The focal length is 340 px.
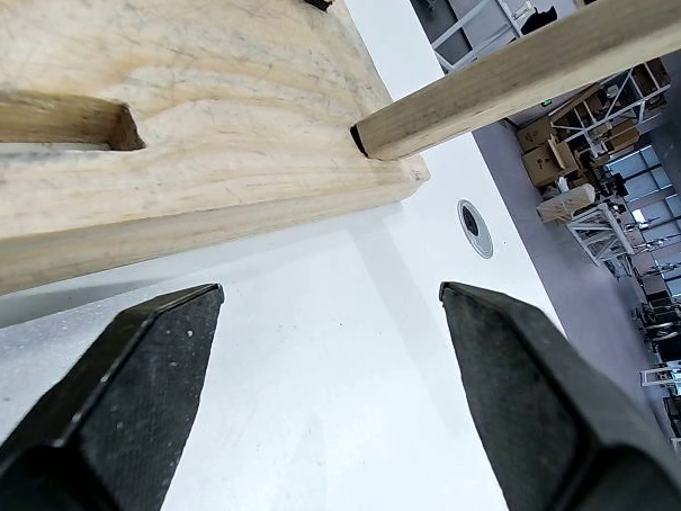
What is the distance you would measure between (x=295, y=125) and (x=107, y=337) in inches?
3.95

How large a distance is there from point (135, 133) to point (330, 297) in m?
0.096

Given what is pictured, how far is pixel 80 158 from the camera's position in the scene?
7.2 centimetres

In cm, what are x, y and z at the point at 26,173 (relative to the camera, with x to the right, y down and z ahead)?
(-5.9, -1.5, 6.4)

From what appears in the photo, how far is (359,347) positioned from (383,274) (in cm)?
4.9

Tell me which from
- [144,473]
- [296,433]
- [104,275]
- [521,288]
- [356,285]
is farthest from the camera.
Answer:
[521,288]

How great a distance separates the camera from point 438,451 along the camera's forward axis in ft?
0.533

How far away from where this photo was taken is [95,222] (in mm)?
69

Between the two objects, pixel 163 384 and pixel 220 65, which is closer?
pixel 163 384

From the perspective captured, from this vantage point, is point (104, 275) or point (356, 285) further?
point (356, 285)

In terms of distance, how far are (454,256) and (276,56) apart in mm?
181

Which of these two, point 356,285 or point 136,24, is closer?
point 136,24

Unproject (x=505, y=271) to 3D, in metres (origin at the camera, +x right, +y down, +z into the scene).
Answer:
(0.156, 0.016, 0.326)

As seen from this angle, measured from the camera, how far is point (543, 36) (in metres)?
0.125

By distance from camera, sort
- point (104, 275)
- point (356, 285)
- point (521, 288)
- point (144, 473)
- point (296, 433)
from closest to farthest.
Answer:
point (144, 473)
point (104, 275)
point (296, 433)
point (356, 285)
point (521, 288)

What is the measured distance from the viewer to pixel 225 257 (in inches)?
4.86

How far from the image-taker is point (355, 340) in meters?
0.154

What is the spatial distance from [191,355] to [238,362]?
0.032 meters

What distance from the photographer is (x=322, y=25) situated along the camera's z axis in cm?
18.8

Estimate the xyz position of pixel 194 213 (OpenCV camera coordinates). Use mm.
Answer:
(-38, -11, 88)

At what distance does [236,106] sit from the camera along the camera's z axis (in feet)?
0.373

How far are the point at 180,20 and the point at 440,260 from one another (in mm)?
195

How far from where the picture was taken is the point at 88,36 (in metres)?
0.085
